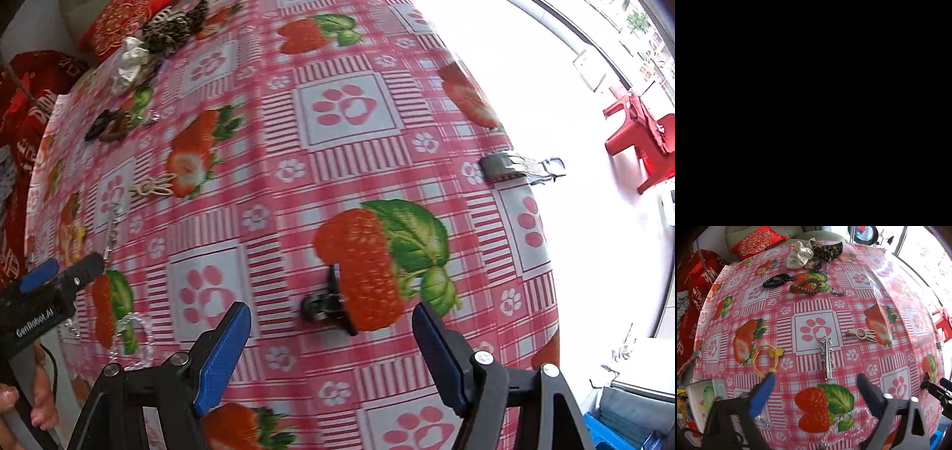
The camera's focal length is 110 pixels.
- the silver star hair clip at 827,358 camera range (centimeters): 14
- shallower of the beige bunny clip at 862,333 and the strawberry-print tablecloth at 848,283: beige bunny clip
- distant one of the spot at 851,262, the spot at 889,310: spot at 851,262
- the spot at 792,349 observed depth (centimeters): 16
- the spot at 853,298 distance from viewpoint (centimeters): 18
